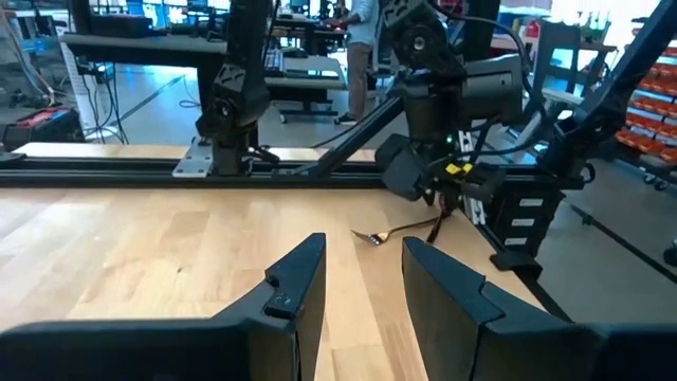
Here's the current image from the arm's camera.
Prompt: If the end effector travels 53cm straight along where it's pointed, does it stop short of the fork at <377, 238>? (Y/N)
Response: N

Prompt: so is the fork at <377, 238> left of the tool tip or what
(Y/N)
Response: N

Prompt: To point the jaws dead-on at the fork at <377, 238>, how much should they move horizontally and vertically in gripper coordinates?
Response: right by 3.6cm, then down by 15.4cm

